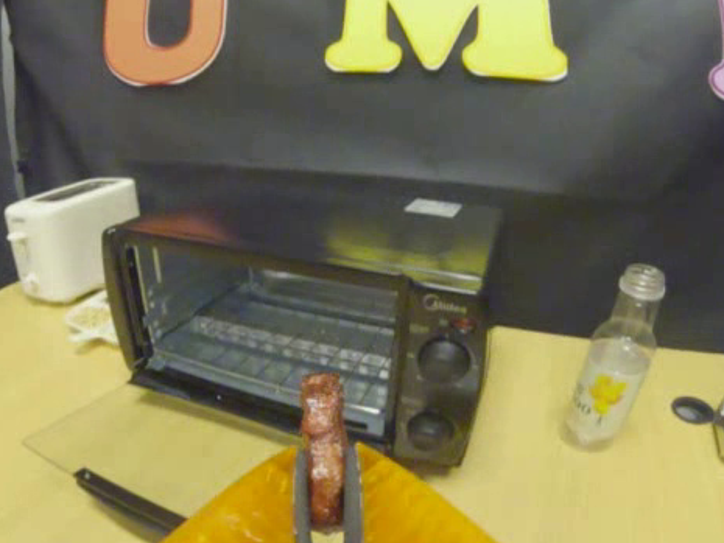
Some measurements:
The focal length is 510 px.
Q1. Camera-wise, the spot at pixel 271,416 or the food at 321,441, which is closer?
A1. The food at 321,441

Q2. I want to know how far the white toaster at 69,235 is from the camera.
A2. 0.716 m

Q3. What distance is the bottle at 617,357 from the camera at?
A3. 0.403 m

Q4. Is the spot at pixel 559,203 nearer than 1.3 m to the camera or not?
A4. Yes

Q5. Tell me which of the spot at pixel 609,529 and the spot at pixel 502,196 is more distant from the lens.
A5. The spot at pixel 502,196

Q6. how far apart the white toaster at 69,235 and the food at 321,441
A6. 0.760 m

